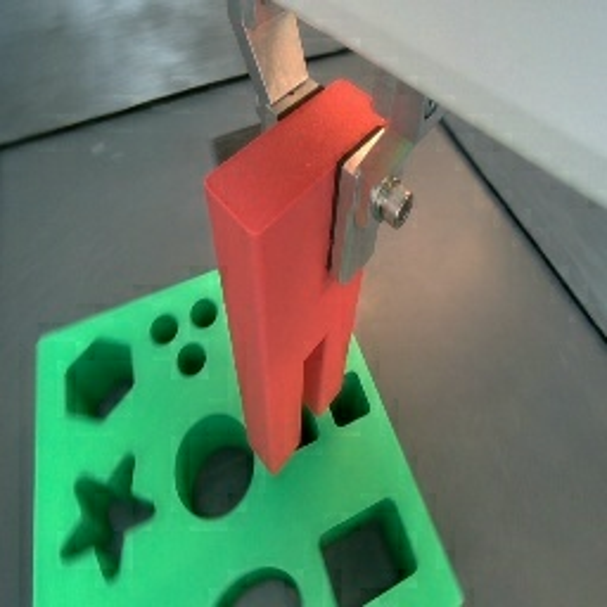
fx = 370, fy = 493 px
<question>How far is the spot at (347, 563) from where the picture was taken (centimetres)?</question>
<answer>26.2 cm</answer>
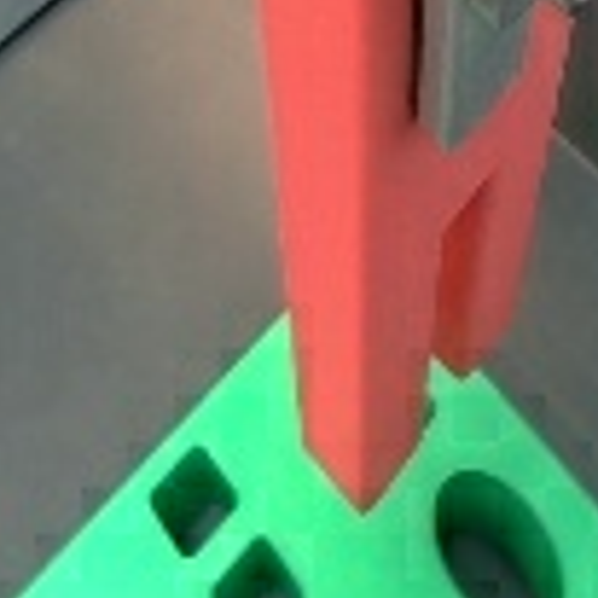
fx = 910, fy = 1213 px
<question>How far is the spot at (537, 235) from where the picture was taken (centimetres)?</question>
<answer>45.3 cm</answer>
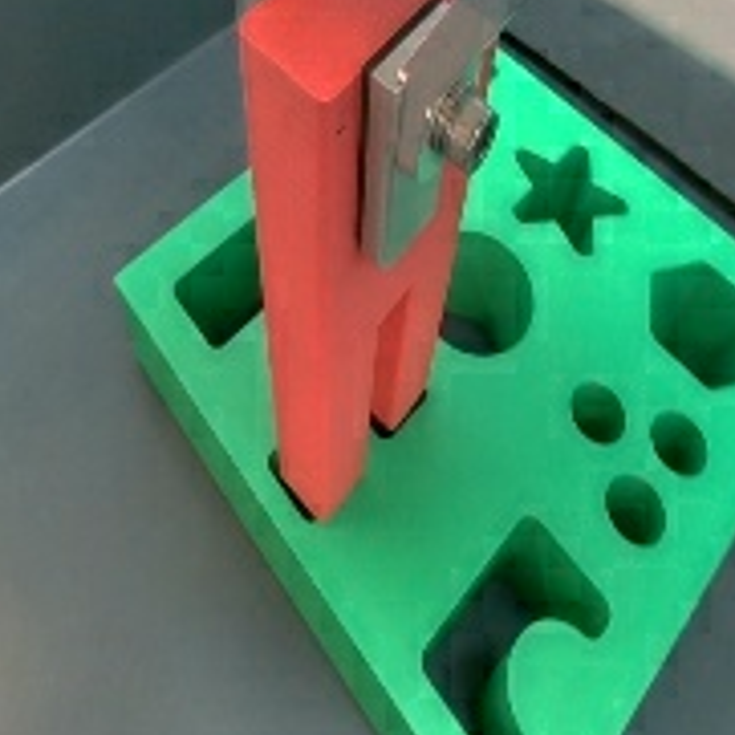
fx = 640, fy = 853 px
<question>How far is the spot at (469, 724) from where the picture was taken (centimetres)?</question>
<answer>26.3 cm</answer>
